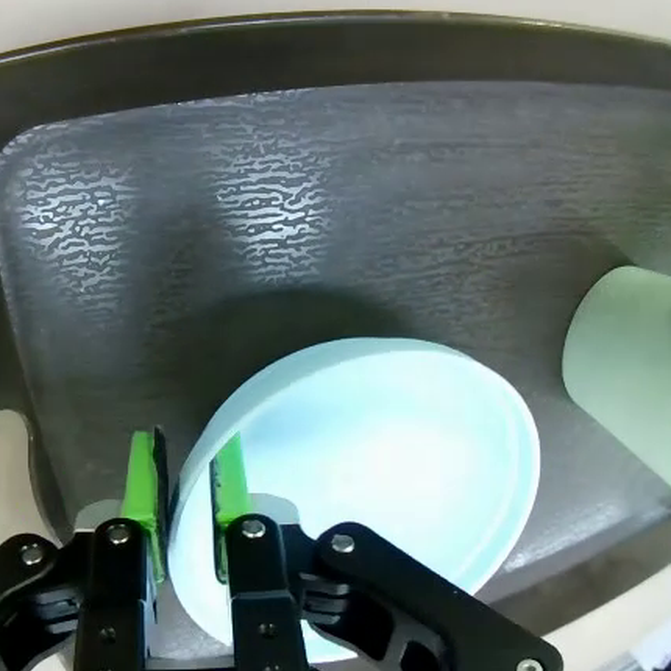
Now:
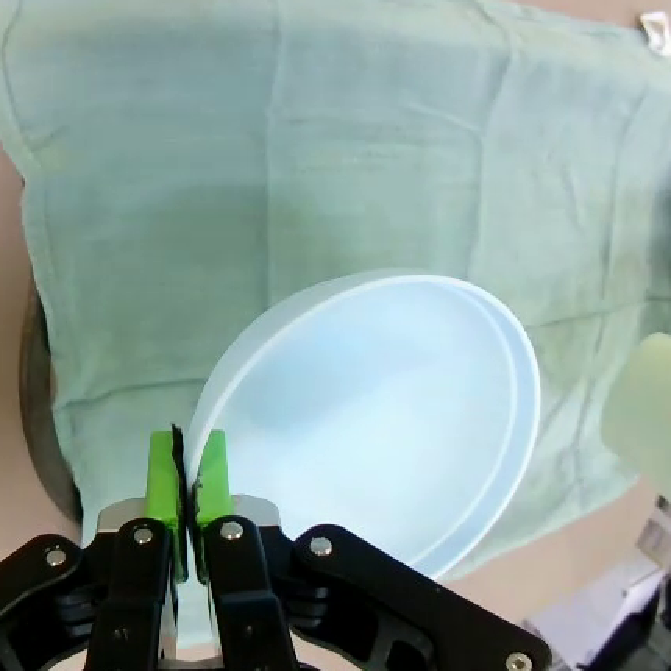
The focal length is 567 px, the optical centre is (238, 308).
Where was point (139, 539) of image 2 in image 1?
on the gripper
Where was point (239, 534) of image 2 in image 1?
on the gripper
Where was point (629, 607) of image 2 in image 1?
out of view
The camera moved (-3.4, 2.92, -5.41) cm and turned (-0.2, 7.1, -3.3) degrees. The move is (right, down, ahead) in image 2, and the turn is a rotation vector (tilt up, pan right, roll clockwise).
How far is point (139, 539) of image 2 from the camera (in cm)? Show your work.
In image 1: it moves with the camera, so can't triangulate
Estimated depth ≈ 10.4 cm
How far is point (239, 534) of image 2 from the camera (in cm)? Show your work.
In image 1: it moves with the camera, so can't triangulate
Estimated depth ≈ 10.6 cm
